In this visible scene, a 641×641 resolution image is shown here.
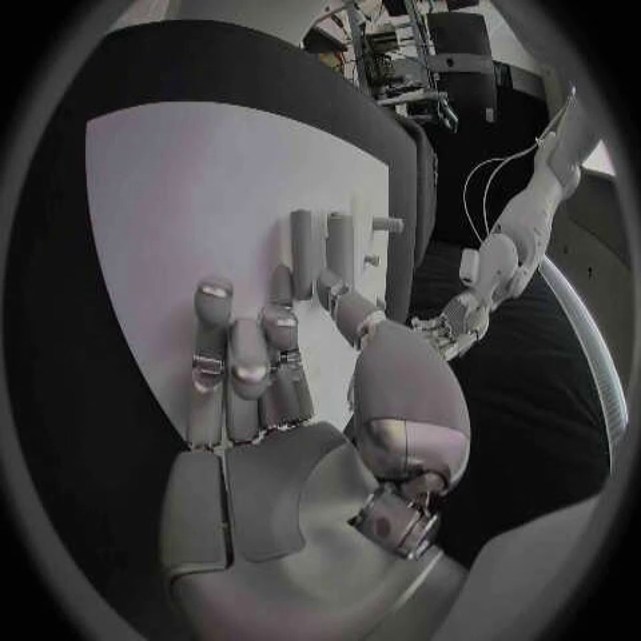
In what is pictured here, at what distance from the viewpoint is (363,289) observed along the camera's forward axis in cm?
26.5

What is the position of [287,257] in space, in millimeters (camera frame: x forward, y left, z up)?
(141, 23, 41)

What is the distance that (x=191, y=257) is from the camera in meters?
0.086

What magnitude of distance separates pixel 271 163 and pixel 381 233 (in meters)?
0.229

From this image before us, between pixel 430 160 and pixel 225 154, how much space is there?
1.340 meters

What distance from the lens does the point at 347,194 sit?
18.6 centimetres

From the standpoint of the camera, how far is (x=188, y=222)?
0.080 meters

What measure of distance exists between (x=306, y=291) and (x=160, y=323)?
0.101 metres

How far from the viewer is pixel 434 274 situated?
1.641 meters

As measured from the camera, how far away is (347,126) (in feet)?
0.550

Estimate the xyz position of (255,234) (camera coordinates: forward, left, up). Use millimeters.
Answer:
(115, 42, 48)

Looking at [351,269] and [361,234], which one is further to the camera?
[361,234]

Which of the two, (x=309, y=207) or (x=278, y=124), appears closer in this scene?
(x=278, y=124)

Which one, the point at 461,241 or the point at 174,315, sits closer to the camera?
the point at 174,315

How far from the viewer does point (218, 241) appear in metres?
0.097

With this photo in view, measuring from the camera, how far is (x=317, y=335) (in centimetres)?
19.6

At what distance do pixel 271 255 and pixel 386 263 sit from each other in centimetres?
28.8
